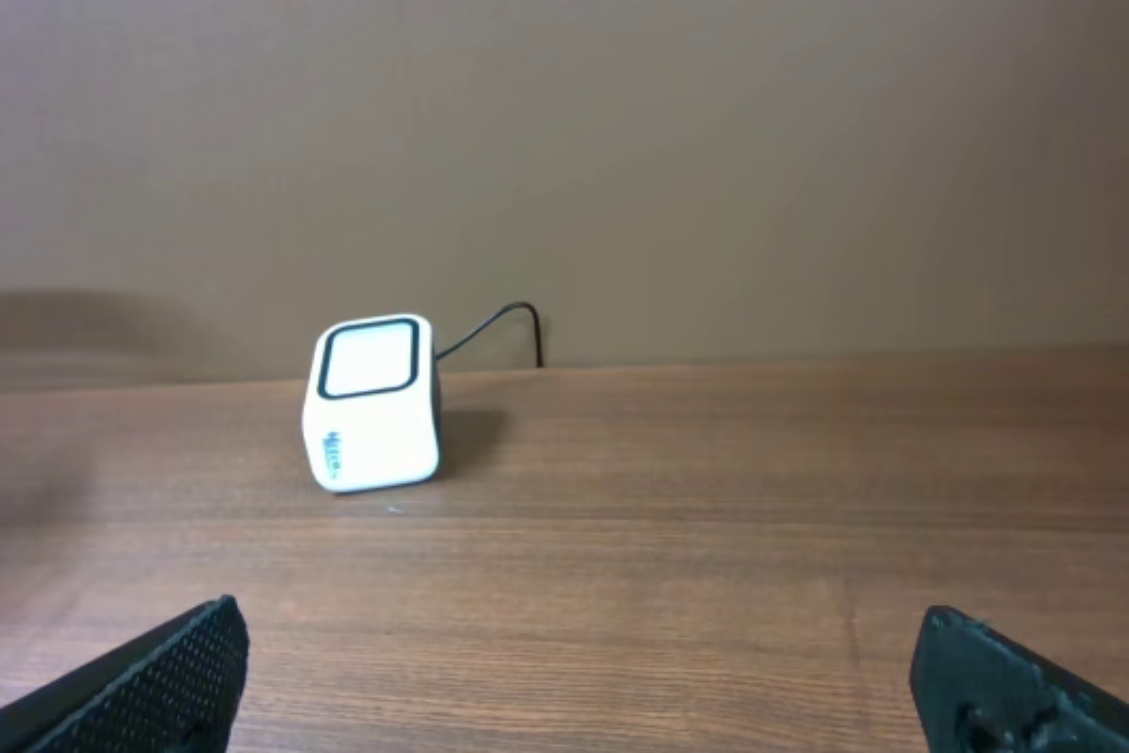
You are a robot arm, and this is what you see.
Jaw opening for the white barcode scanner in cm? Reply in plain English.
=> Approximately 9.3 centimeters.
